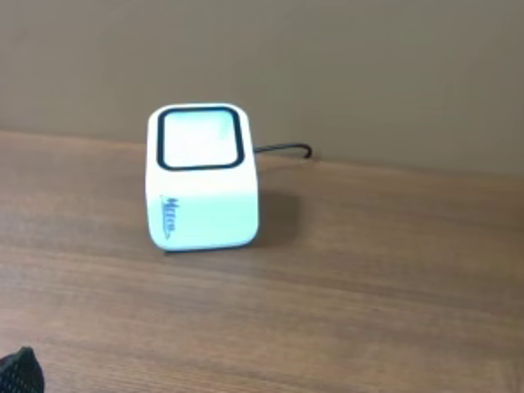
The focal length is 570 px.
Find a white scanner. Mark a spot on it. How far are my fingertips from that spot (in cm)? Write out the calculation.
Where the fingertips would meet: pixel (315, 383), depth ≈ 9.5 cm
White scanner: pixel (204, 193), depth ≈ 45.3 cm
Ahead = object depth − fingertip depth = 45.3 − 9.5 = 35.8 cm
Right of the fingertips ≈ -8.9 cm
Down from the fingertips ≈ -1.9 cm
Distance = √(ahead² + right² + down²) = √(35.8² + (-8.9)² + (-1.9)²) = 36.9 cm
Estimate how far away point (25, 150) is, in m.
0.646
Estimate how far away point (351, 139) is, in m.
0.634
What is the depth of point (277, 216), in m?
0.530
